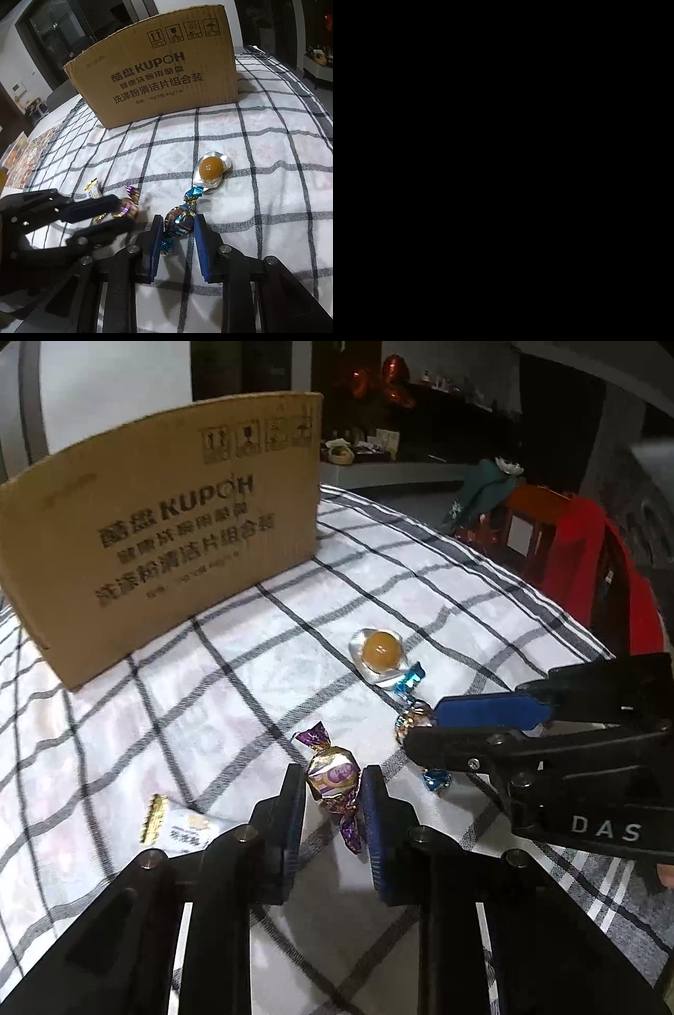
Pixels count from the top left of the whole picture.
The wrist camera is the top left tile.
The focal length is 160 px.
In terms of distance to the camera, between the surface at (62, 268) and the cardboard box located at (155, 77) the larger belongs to the cardboard box located at (155, 77).
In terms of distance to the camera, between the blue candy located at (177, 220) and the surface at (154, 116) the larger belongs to the surface at (154, 116).
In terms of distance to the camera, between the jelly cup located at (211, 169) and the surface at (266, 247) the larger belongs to the jelly cup located at (211, 169).
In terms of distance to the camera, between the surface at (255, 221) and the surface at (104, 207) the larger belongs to the surface at (104, 207).
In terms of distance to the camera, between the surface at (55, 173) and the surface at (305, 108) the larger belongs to the surface at (55, 173).
